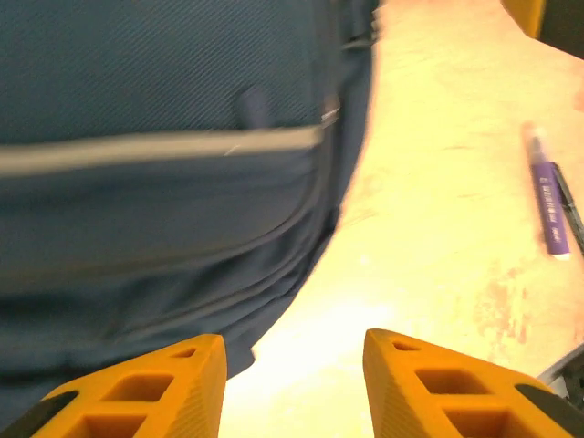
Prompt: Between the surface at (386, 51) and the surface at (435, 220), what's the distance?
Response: Roughly 15 cm.

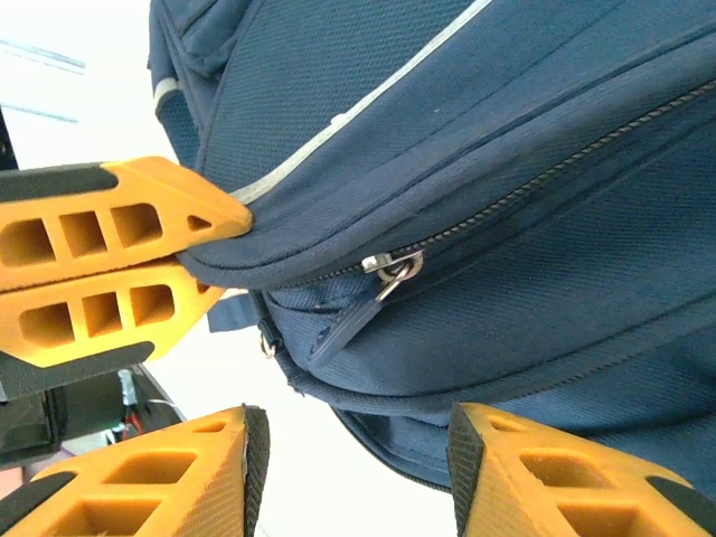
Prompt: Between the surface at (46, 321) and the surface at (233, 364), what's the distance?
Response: Roughly 24 cm.

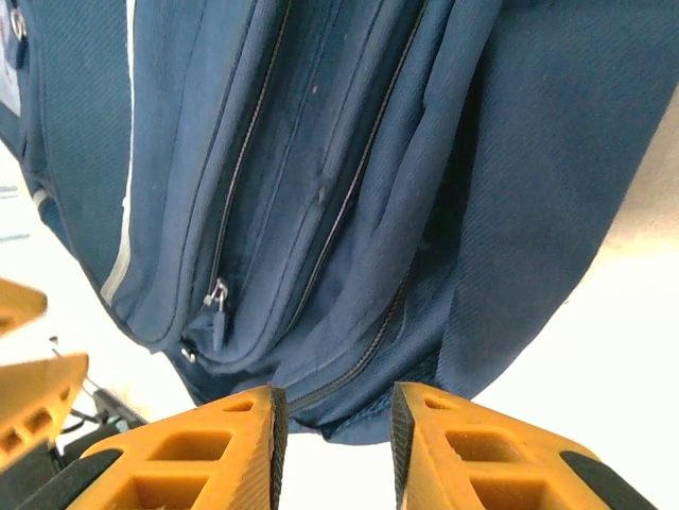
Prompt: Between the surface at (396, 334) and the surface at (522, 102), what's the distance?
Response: Roughly 7 cm.

